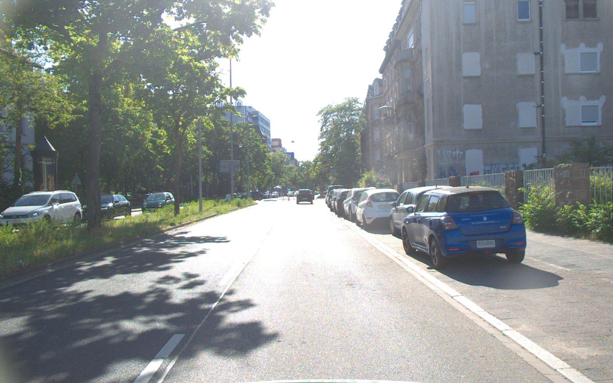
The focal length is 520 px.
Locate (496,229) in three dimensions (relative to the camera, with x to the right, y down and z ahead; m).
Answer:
(3.45, 0.72, 9.61)

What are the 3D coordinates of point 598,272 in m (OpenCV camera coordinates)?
(4.66, 1.30, 8.36)

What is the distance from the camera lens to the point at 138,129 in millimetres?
52654

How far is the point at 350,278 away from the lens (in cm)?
887

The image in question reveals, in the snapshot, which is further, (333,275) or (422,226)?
(422,226)

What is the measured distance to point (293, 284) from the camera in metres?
8.24

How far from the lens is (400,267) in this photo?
10130 mm

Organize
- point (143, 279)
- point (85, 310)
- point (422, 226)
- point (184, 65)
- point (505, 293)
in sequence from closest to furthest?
point (85, 310)
point (505, 293)
point (143, 279)
point (422, 226)
point (184, 65)

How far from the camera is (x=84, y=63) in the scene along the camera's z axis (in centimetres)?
1434

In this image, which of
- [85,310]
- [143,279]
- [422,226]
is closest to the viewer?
[85,310]

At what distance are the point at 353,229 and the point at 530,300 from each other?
1234 centimetres

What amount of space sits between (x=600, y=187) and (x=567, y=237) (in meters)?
2.53

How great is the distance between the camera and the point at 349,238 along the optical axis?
1596 centimetres

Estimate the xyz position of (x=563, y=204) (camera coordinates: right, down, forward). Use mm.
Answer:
(7020, 423, 14365)

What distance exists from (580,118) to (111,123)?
41579 millimetres

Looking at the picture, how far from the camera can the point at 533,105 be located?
122 ft

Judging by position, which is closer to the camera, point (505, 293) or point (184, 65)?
point (505, 293)

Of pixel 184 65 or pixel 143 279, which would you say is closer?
pixel 143 279

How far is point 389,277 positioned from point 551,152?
33.0m

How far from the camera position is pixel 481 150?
37507 mm

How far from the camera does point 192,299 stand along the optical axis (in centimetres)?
710

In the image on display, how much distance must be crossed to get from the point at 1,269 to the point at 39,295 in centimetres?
175

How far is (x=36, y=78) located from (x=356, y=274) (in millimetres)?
28192
